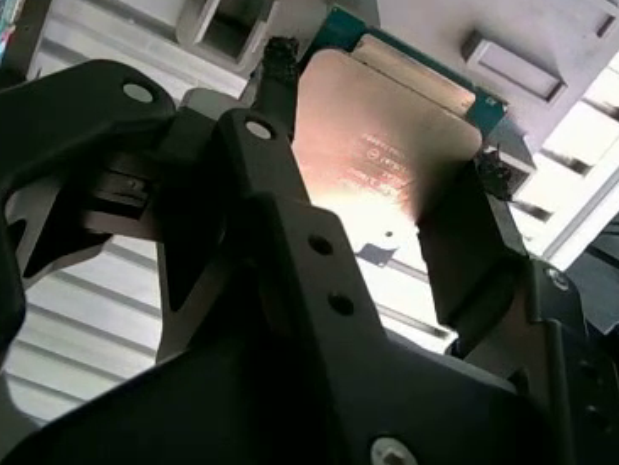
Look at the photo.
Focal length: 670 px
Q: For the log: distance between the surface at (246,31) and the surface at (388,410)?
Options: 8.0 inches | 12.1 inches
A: 12.1 inches
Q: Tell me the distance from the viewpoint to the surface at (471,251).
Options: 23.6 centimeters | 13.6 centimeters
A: 13.6 centimeters
